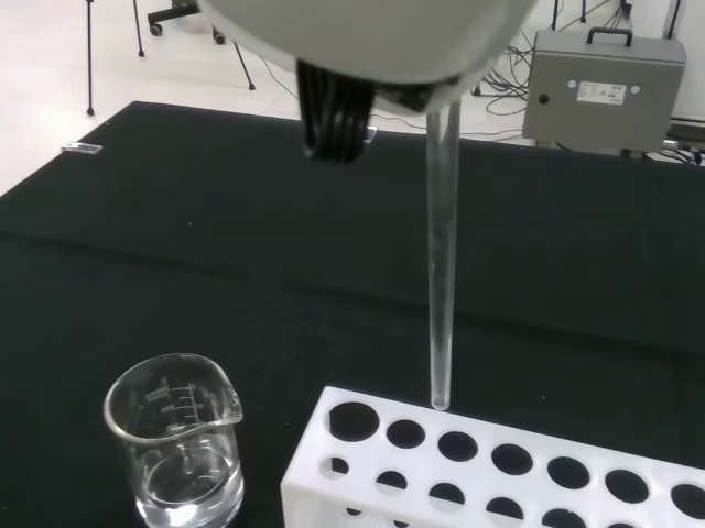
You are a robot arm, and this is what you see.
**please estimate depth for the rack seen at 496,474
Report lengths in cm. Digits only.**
35.6

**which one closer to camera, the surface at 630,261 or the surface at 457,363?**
surface at 457,363

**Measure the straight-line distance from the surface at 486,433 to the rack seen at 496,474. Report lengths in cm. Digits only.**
2.8

